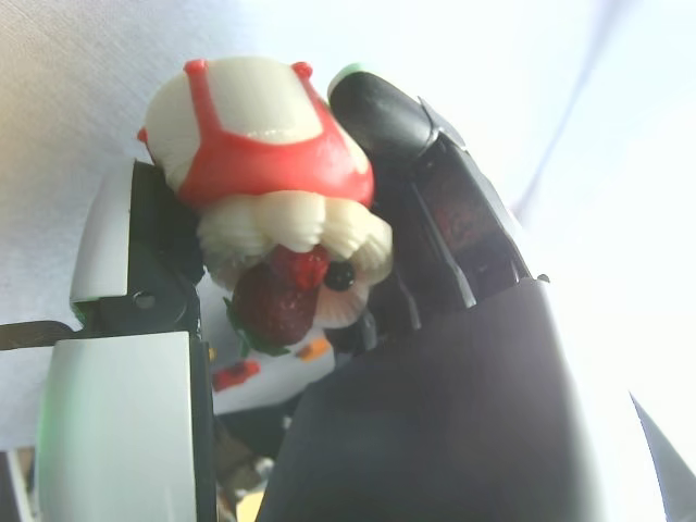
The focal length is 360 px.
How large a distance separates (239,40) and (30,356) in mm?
240

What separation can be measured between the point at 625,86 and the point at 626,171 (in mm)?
78

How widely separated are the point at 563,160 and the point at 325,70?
0.983 feet

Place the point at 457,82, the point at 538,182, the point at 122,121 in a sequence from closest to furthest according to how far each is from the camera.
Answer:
1. the point at 122,121
2. the point at 457,82
3. the point at 538,182

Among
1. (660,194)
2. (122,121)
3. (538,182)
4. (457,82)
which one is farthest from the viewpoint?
(538,182)

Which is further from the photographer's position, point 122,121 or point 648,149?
point 648,149

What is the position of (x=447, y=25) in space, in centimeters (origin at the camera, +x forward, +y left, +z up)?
(17.4, -3.7, 12.3)

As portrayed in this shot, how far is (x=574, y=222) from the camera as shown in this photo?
41.3cm

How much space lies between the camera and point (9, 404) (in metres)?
0.26

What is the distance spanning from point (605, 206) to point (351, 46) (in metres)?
0.32

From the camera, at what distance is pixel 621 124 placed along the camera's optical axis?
0.28 meters

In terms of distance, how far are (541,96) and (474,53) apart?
0.330 ft

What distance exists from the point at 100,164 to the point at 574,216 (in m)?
0.43

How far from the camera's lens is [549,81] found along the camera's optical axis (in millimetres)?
262

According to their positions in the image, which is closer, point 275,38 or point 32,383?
point 275,38

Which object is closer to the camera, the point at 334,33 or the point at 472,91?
the point at 334,33

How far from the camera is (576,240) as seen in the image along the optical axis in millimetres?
433

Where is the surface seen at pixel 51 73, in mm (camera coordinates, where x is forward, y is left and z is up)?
(107, 99, 63)

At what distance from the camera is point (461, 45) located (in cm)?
19.0

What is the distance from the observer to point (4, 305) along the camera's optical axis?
178 mm

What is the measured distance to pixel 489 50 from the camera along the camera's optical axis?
0.20 metres

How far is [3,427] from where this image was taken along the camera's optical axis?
0.29m

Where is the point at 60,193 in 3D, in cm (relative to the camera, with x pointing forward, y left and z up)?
(14.3, 12.6, 3.4)
